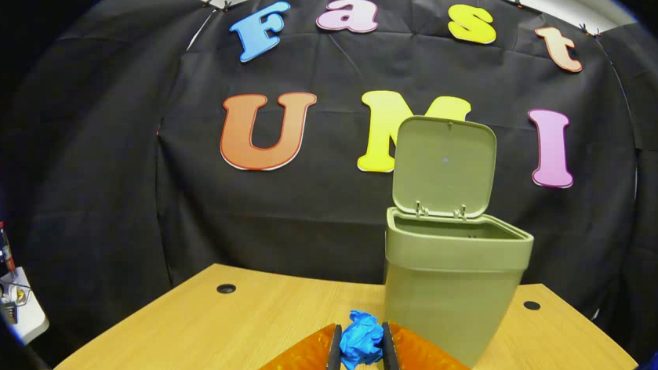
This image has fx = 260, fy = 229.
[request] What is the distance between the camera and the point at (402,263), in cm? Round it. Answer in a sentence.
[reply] Looking through the camera, the point at (402,263) is about 24 centimeters away.
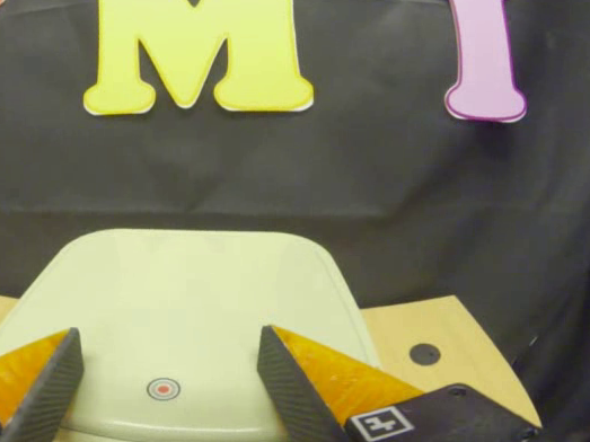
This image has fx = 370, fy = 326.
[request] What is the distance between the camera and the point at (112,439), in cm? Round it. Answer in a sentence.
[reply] Looking through the camera, the point at (112,439) is about 11 centimeters away.
